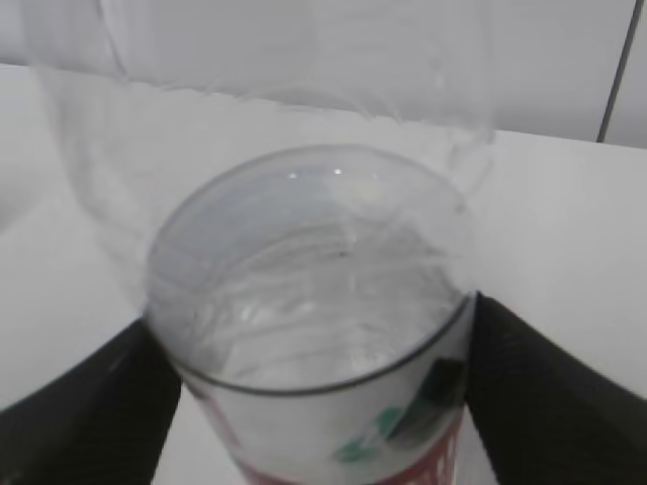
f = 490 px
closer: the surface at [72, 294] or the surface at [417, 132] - The surface at [72, 294]
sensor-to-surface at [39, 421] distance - 71 millimeters
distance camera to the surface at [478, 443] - 187 millimeters
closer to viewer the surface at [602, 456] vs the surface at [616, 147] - The surface at [602, 456]
